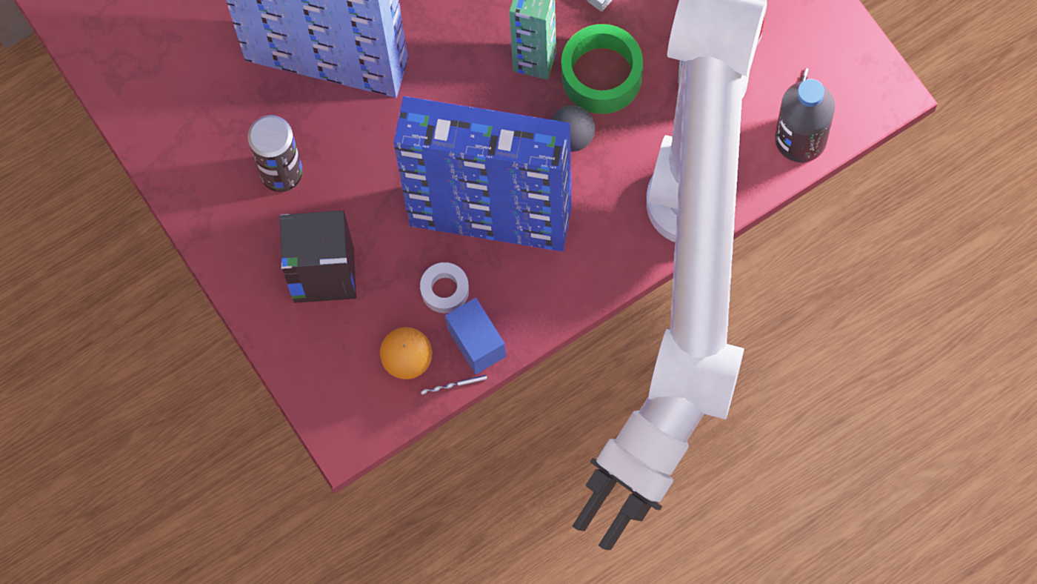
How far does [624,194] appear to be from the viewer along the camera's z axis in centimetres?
331.4

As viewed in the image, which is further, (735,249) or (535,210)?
(735,249)

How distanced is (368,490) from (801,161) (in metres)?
1.134

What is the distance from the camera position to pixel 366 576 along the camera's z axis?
4.134 meters

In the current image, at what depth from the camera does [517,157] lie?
9.906 ft

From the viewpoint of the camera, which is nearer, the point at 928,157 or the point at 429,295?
the point at 429,295

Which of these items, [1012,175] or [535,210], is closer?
[535,210]

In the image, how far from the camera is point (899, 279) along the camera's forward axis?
425.5 cm

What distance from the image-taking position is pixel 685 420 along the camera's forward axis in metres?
2.974

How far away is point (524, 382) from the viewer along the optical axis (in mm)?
4219

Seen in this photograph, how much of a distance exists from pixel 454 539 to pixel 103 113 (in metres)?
1.075

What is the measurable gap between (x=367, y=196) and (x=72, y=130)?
1.181 metres

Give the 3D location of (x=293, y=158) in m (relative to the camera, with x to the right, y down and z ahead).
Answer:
(-0.271, -0.161, 3.248)

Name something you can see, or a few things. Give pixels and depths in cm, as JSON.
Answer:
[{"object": "ball", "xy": [578, 125], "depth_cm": 328.4}, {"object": "can", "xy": [275, 153], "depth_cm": 320.0}]

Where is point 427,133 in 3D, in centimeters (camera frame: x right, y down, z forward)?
(-10.2, -17.9, 303.1)

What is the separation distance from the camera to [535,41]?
3250 mm

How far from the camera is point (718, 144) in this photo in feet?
9.541

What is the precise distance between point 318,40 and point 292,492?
1.123 metres
